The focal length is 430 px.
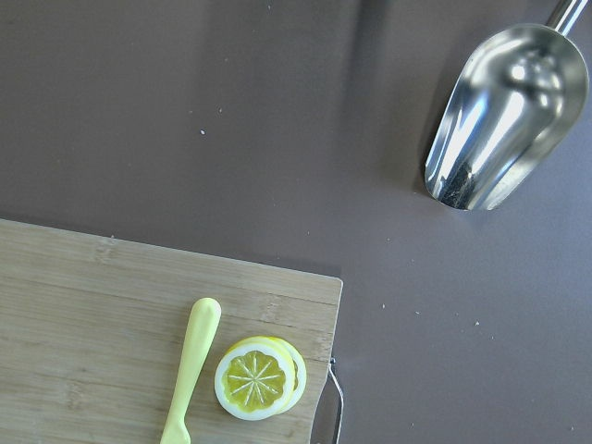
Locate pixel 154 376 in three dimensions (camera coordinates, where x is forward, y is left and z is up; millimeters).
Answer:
(323, 107, -118)

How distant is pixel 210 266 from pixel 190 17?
20.5 cm

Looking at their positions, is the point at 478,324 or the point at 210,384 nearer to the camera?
the point at 210,384

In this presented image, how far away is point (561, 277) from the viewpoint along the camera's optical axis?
0.36 meters

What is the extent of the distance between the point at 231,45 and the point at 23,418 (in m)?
0.33

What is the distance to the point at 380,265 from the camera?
1.159 feet

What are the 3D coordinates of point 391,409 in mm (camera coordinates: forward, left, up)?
(349, -77, -154)

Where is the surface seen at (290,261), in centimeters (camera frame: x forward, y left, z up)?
(34.9, 0.5, -3.3)

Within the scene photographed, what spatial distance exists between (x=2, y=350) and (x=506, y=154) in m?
0.41

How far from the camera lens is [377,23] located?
35.9 centimetres

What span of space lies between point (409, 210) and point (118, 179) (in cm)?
23.8

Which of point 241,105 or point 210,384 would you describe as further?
point 241,105

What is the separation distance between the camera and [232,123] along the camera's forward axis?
0.35 meters

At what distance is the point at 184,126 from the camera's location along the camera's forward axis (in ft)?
1.14

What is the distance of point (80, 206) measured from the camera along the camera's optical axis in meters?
0.34

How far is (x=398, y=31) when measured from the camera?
0.36 metres

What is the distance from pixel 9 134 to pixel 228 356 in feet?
0.81

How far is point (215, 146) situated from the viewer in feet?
1.15

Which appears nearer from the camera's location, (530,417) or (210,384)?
(210,384)

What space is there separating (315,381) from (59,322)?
0.20 m

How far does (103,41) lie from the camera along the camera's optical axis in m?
0.35
